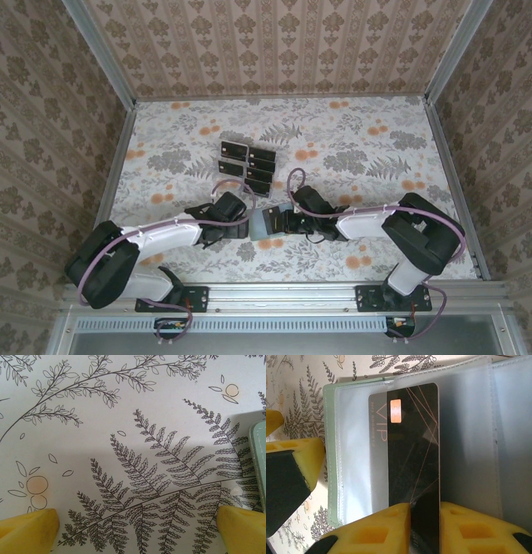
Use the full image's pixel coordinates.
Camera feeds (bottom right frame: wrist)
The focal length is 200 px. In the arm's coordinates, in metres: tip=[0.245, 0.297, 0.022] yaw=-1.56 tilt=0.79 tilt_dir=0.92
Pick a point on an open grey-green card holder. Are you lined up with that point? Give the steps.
Open grey-green card holder: pixel (333, 424)
Spot straight below the gripper: (424, 511)
Offset right in the picture ≈ -0.091 m
Offset up in the picture ≈ 0.046 m
Picture right, in the arm's axes = (cos(yaw), sin(yaw)) = (cos(-1.56), sin(-1.56)) = (0.011, -1.000)
Picture up, in the arm's axes = (-sin(yaw), cos(yaw)) = (1.000, 0.011)
Move = offset right · picture right + offset up · picture up = -0.091 · (0.011, -1.000) + 0.046 · (1.000, 0.011) = (0.045, 0.092) m
New position = tip + move = (0.245, 0.297) + (0.045, 0.092) = (0.290, 0.389) m
Distance to move = √(0.045² + 0.092²) = 0.102 m
Lined up (within 0.02 m)? 0.102 ≥ 0.02, so no
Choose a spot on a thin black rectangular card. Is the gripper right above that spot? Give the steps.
Thin black rectangular card: pixel (413, 450)
Spot straight below the gripper: (424, 511)
Offset right in the picture ≈ -0.004 m
Offset up in the picture ≈ 0.029 m
Picture right, in the arm's axes = (cos(yaw), sin(yaw)) = (cos(-1.56), sin(-1.56)) = (0.011, -1.000)
Picture up, in the arm's axes = (-sin(yaw), cos(yaw)) = (1.000, 0.011)
Move = offset right · picture right + offset up · picture up = -0.004 · (0.011, -1.000) + 0.029 · (1.000, 0.011) = (0.029, 0.004) m
New position = tip + move = (0.245, 0.297) + (0.029, 0.004) = (0.274, 0.301) m
Distance to move = √(0.029² + 0.004²) = 0.029 m
Lined up (within 0.02 m)? 0.029 ≥ 0.02, so no
